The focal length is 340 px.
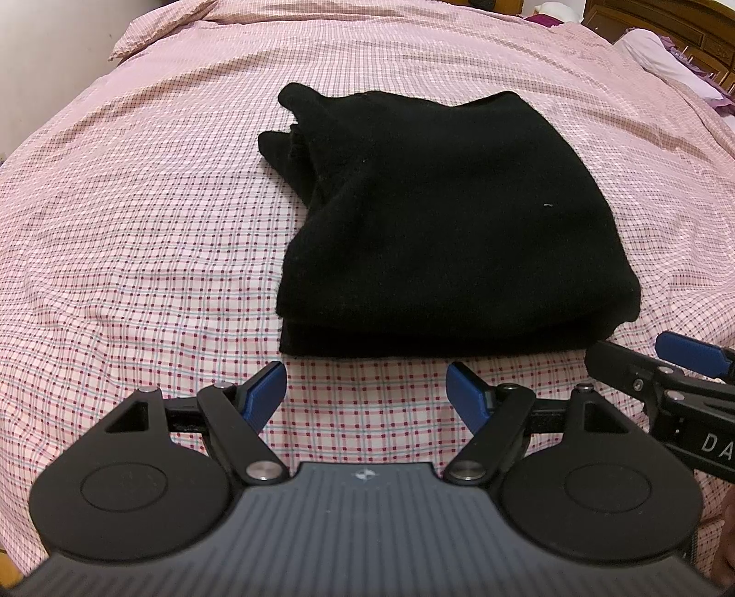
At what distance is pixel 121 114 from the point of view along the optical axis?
0.347 m

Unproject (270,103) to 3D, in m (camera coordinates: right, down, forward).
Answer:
(-0.111, -0.217, 0.344)

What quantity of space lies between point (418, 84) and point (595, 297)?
1.262ft

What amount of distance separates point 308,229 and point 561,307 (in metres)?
0.125

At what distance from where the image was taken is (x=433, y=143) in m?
0.202

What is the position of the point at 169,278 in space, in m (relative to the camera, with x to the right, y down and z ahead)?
(-0.122, -0.008, 0.189)

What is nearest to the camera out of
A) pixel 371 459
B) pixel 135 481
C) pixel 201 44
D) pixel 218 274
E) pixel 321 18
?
pixel 135 481

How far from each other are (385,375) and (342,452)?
0.043m

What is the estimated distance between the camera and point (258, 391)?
107mm

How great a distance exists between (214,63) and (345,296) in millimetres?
479

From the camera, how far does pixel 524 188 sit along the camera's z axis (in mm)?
187

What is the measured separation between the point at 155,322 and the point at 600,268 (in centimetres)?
25.0

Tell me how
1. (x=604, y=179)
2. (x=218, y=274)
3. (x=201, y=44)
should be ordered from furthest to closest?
(x=201, y=44)
(x=604, y=179)
(x=218, y=274)

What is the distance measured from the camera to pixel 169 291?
0.603ft

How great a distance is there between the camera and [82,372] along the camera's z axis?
14.7 cm

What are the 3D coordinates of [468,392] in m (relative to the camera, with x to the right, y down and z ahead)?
(0.034, 0.034, 0.109)

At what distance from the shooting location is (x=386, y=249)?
0.159m

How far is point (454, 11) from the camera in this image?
86.2 cm

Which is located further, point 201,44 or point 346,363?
point 201,44

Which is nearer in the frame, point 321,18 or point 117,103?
point 117,103

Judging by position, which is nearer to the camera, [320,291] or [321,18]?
[320,291]

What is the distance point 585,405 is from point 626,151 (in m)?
0.472

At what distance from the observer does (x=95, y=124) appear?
33.4 cm
